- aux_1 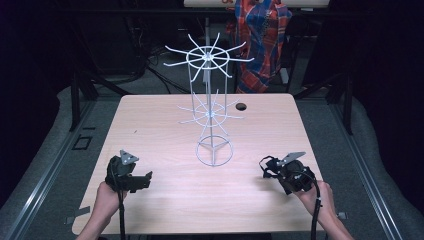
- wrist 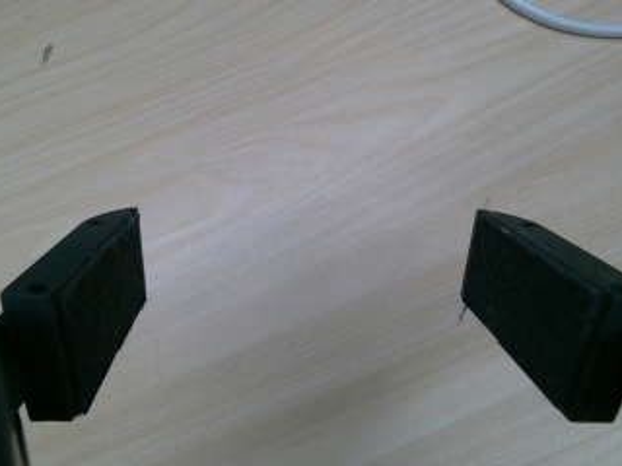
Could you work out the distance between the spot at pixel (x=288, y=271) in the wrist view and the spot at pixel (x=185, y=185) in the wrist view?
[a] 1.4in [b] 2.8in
[b] 2.8in

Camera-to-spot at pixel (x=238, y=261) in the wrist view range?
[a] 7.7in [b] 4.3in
[a] 7.7in

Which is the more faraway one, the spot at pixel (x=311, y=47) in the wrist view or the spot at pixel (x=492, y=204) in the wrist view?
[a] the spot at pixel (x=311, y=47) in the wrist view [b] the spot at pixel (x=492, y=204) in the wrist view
[a] the spot at pixel (x=311, y=47) in the wrist view

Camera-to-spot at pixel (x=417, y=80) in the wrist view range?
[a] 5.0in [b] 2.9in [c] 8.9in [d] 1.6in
[c] 8.9in

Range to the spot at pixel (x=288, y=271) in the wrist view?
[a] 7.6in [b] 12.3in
[a] 7.6in

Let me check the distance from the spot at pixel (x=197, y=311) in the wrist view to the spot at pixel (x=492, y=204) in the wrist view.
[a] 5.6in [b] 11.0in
[a] 5.6in

